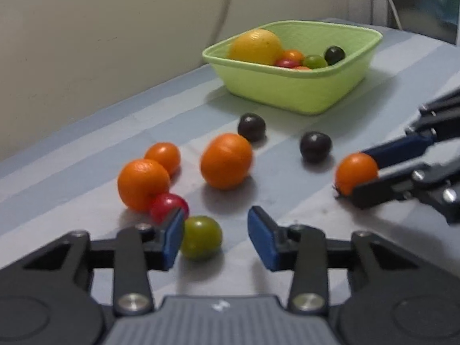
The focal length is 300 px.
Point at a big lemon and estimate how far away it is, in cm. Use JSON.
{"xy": [257, 46], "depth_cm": 31.9}
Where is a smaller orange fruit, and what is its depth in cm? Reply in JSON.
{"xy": [166, 153], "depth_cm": 23.5}
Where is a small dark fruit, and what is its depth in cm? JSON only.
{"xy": [314, 143], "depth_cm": 21.6}
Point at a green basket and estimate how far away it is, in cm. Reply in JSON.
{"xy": [296, 91], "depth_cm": 25.9}
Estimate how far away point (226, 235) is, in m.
0.187
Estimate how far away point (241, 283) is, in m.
0.158
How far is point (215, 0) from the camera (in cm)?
43.9
